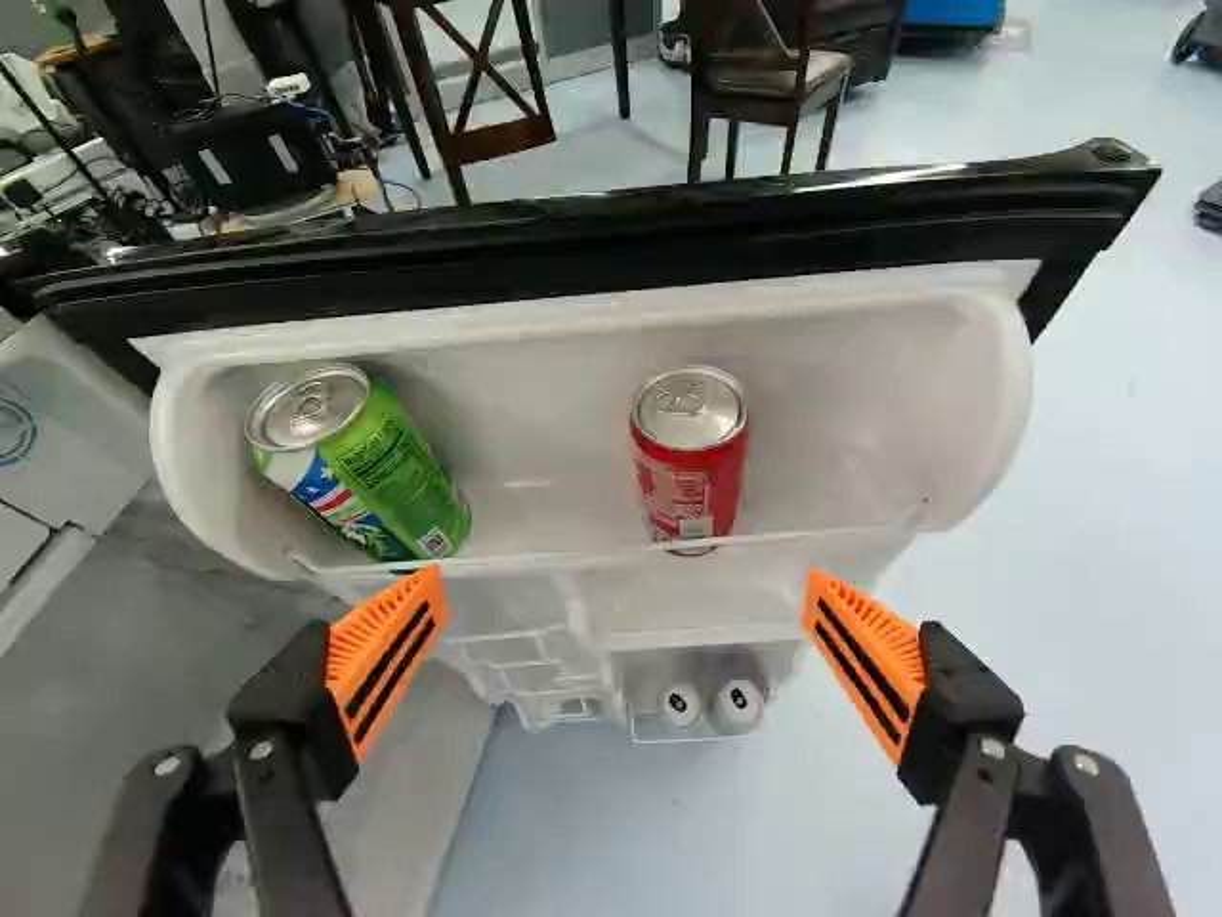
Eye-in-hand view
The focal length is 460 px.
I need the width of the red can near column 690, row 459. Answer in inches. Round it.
The red can near column 690, row 459: about 2 inches.
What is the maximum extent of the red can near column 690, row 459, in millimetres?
Estimated 89 millimetres.
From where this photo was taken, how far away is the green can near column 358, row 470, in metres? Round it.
It's roughly 0.20 metres from the lens.
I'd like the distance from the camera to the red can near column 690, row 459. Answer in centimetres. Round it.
Approximately 20 centimetres.
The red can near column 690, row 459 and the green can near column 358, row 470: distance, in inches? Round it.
Just about 6 inches.
